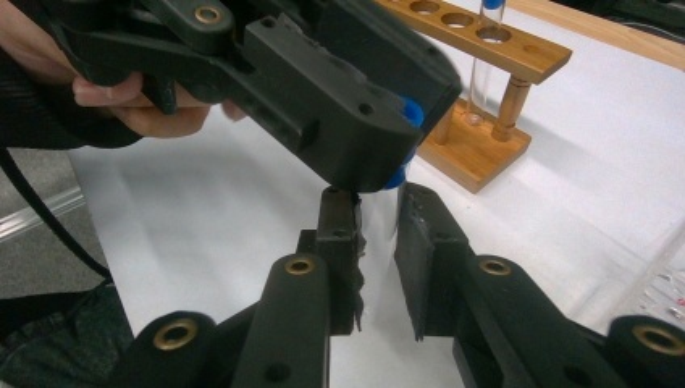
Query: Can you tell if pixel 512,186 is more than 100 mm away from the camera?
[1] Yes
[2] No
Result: 1
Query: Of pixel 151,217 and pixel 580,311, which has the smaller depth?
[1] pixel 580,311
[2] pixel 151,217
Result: 1
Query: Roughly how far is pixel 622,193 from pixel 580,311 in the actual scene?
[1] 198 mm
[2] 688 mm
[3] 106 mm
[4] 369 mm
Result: 3
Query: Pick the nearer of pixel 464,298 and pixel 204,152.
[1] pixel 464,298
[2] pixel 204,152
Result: 1
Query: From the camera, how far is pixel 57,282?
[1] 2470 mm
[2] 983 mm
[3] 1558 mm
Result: 2
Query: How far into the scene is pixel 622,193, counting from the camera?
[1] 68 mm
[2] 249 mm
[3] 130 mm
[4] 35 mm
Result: 2
